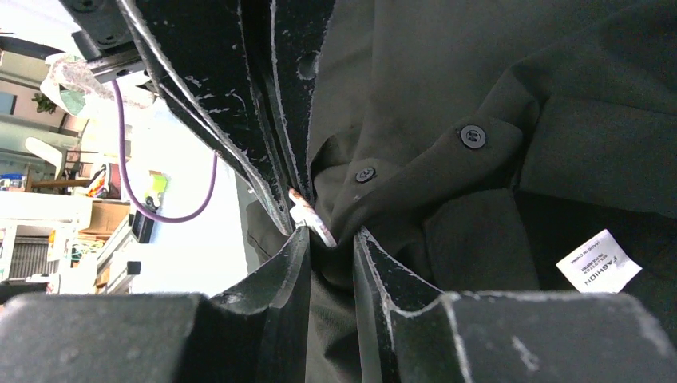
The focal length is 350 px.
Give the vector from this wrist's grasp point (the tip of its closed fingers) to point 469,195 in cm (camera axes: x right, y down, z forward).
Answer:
(7.3, -1.5, 3.6)

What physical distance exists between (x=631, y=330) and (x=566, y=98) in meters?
0.20

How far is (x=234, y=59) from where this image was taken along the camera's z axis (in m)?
0.09

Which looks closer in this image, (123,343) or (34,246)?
(123,343)

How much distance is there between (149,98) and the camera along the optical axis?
812mm

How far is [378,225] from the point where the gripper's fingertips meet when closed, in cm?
2.2

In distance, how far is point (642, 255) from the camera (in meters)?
0.18

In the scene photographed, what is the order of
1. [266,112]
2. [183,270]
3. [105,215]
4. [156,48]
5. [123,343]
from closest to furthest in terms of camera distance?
[123,343], [156,48], [266,112], [183,270], [105,215]

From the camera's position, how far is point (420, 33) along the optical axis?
29.7 centimetres

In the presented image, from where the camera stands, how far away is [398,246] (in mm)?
172

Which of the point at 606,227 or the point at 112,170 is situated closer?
the point at 606,227

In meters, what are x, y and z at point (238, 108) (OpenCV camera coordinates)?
(-0.028, -0.024, 0.099)

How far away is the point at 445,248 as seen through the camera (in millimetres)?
186

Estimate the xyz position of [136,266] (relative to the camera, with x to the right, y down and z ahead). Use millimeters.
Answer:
(-414, 152, 709)

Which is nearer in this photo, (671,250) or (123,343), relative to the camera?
(123,343)

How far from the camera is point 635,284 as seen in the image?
0.18 metres

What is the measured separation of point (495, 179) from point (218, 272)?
40.7 centimetres

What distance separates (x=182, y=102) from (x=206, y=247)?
428 mm

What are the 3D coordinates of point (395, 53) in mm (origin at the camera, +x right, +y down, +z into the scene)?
(53, -126, 313)

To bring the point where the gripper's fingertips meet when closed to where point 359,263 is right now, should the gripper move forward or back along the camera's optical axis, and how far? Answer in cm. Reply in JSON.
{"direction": "back", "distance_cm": 4.2}

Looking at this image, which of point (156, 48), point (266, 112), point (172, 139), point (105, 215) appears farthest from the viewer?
point (105, 215)

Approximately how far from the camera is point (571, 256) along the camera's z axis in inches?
7.21

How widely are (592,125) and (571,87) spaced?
0.088 feet

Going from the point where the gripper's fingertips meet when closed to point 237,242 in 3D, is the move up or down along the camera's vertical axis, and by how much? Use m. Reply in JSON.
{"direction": "down", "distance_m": 0.049}

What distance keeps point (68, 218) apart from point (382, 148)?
3583 millimetres

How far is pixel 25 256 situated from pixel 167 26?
156.52 inches

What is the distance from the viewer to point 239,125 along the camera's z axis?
10.3cm
